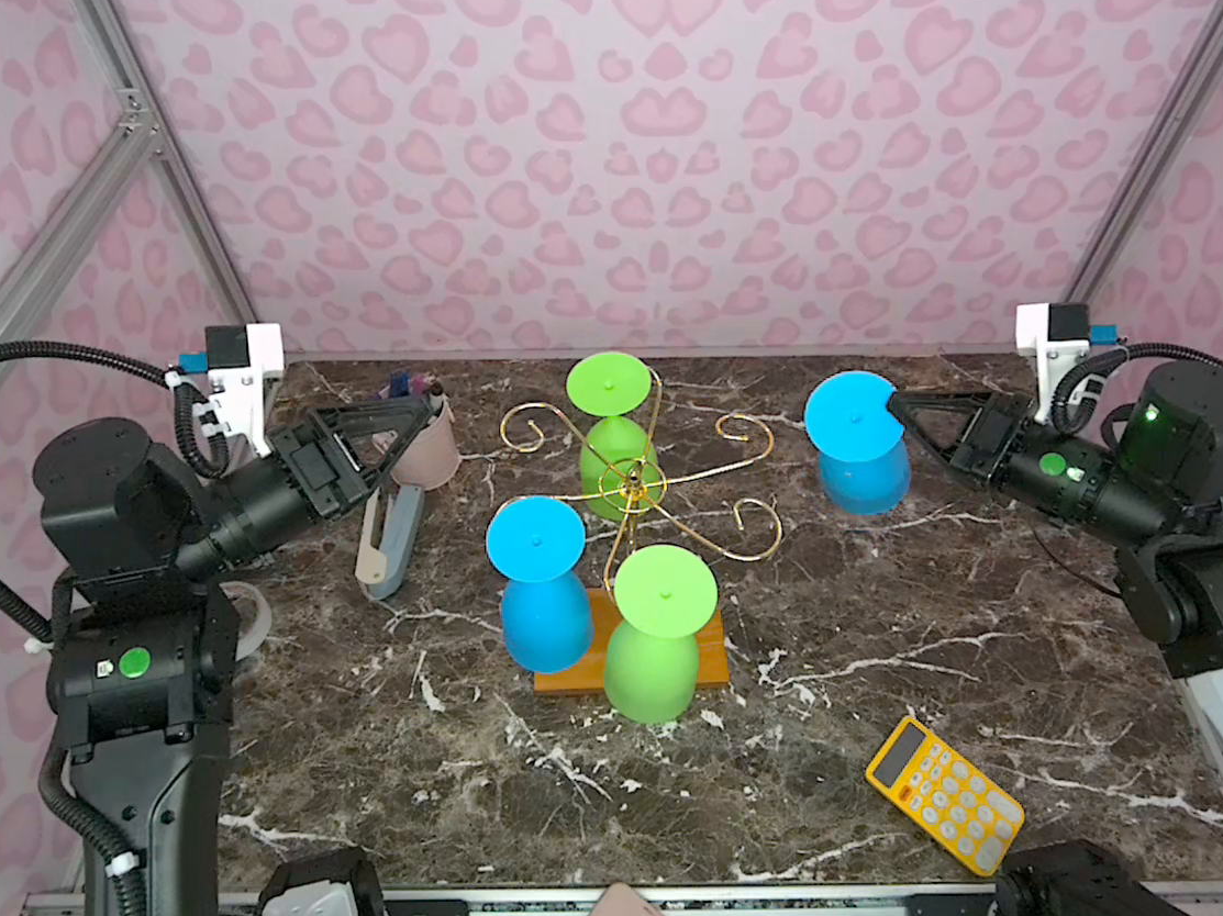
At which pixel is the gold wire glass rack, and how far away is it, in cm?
(640, 483), 68.7 cm
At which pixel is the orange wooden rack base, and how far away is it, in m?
(712, 650), 0.918 m
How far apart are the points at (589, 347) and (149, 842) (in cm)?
93.6
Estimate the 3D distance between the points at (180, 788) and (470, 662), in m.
0.53
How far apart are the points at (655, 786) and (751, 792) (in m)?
0.10
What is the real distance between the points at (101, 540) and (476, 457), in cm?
69.6
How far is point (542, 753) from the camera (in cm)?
86.5
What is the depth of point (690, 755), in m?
0.86
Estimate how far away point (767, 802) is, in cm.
83.2
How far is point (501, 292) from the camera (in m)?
1.17
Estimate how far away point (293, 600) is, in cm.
98.2
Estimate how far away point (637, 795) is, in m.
0.84
